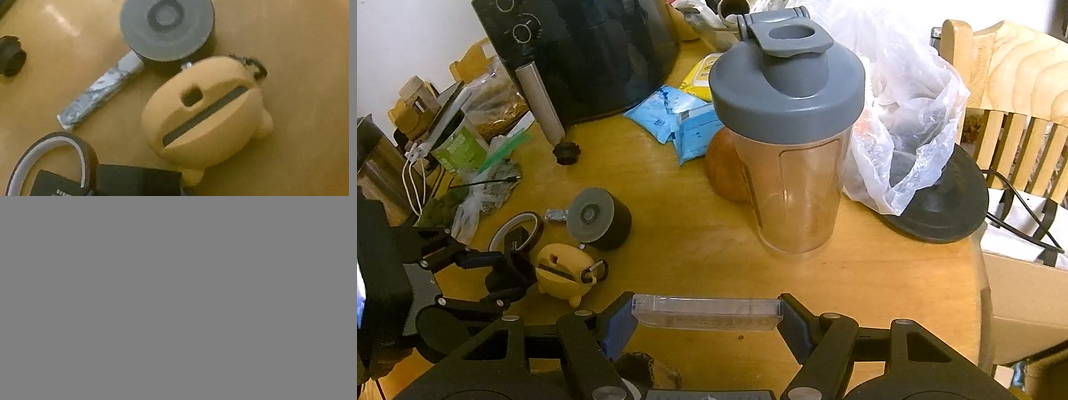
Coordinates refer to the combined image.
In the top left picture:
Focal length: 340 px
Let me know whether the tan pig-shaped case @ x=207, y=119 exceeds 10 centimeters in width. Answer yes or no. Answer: no
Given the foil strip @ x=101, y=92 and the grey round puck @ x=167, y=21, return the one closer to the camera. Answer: Looks like the grey round puck.
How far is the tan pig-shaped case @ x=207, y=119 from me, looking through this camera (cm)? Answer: Somewhere near 17.3 centimeters.
